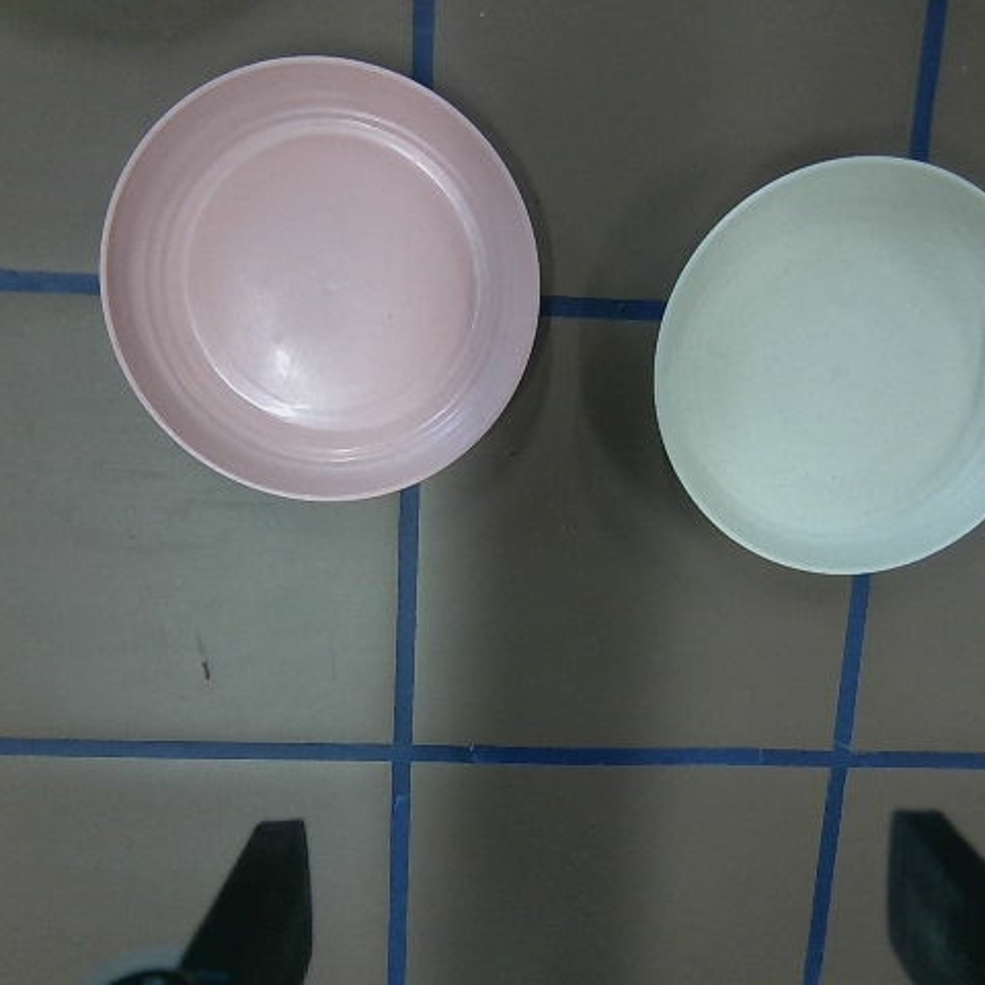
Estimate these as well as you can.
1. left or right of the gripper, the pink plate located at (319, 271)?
left
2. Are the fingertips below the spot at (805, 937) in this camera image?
no
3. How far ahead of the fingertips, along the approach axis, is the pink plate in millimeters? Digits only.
317
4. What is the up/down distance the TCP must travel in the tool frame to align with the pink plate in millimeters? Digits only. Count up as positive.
134
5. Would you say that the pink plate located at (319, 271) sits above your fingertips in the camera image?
yes
